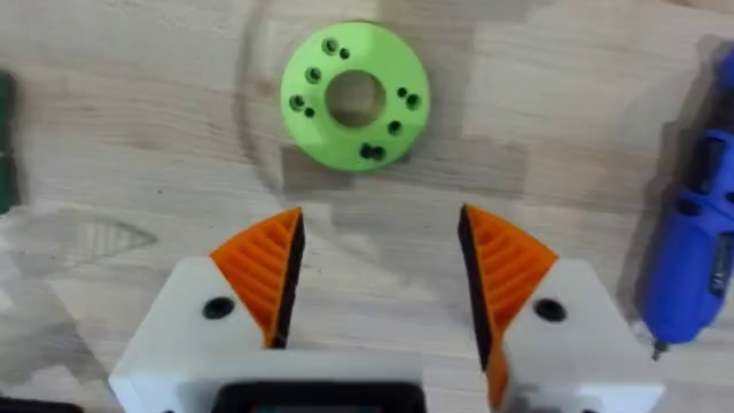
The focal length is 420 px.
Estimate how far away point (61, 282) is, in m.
0.314
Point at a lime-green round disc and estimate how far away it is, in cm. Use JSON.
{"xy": [350, 46], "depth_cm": 23.6}
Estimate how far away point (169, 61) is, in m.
0.256
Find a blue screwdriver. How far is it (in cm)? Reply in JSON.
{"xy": [684, 294], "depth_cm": 28.1}
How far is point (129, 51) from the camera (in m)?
0.253
